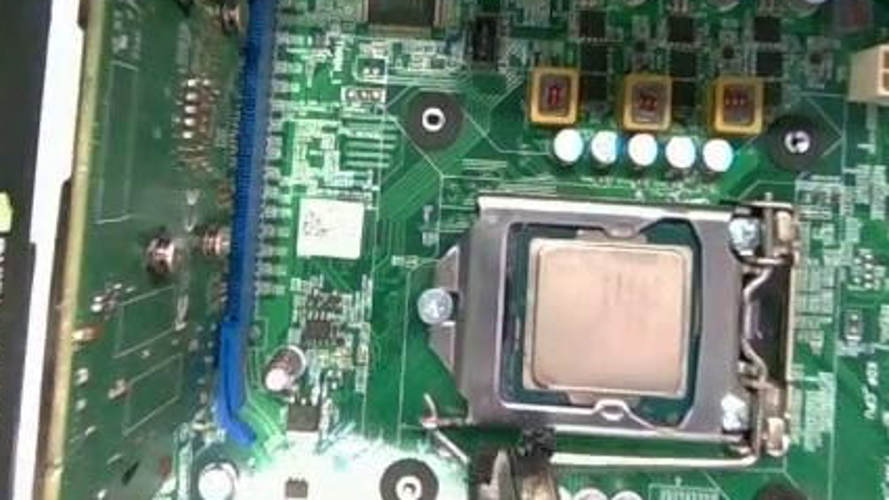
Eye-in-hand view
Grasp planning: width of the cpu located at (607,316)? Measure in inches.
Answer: 1.3 inches.
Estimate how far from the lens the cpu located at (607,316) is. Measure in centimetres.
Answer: 16.4 centimetres.
